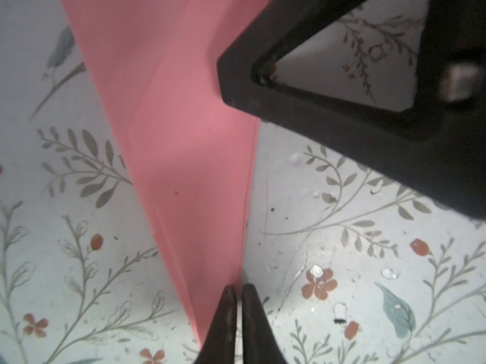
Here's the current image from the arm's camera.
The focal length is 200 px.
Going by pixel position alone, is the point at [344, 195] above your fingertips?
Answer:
Yes
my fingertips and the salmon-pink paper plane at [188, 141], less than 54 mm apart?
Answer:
No
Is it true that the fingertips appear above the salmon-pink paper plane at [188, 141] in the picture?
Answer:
No
